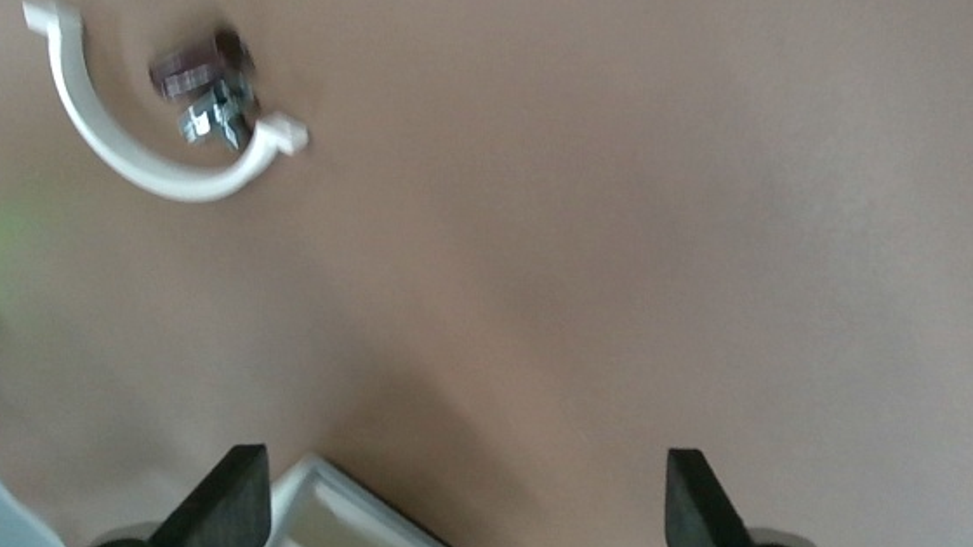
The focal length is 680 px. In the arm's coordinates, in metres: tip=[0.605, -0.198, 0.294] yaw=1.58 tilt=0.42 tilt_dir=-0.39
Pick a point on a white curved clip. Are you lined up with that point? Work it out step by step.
White curved clip: pixel (278, 134)
Where the gripper would land: (571, 113)
Error right in the picture ≈ -0.196 m
Error up in the picture ≈ -0.017 m
Picture right, in the arm's axes = (cos(yaw), sin(yaw)) = (cos(1.58), sin(1.58)) = (-0.009, 1.000)
Picture up, in the arm's axes = (-sin(yaw), cos(yaw)) = (-1.000, -0.009)
Move = error right × picture right + error up × picture up = -0.196 × (-0.009, 1.000) + (-0.017) × (-1.000, -0.009) = (0.019, -0.196) m
Goal = tip + move = (0.605, -0.198) + (0.019, -0.196) = (0.624, -0.394) m
Distance to move = √(0.019² + (-0.196)²) = 0.197 m
Lined up (within 0.02 m)? 0.197 ≥ 0.02, so no
